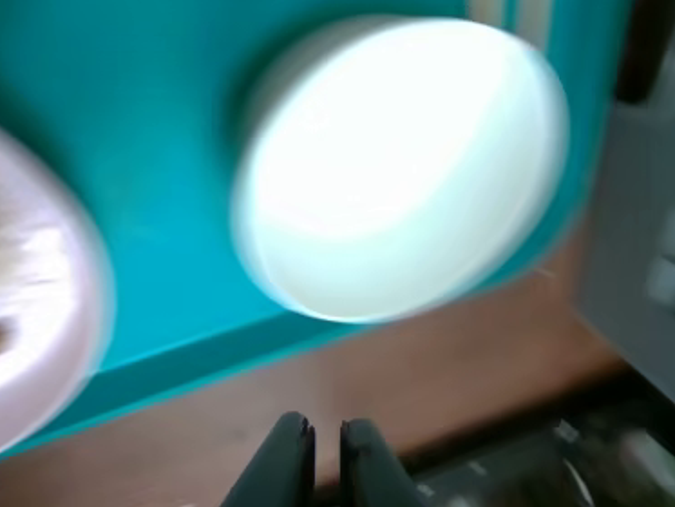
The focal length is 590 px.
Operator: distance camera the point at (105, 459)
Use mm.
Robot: 308 millimeters
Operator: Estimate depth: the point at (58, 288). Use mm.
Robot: 222 millimeters
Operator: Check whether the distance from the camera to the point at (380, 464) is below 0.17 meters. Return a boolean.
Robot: true
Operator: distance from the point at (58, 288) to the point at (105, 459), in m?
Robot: 0.128 meters
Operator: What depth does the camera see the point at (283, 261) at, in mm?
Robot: 216 millimeters
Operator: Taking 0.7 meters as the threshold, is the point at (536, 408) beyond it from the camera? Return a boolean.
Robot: false
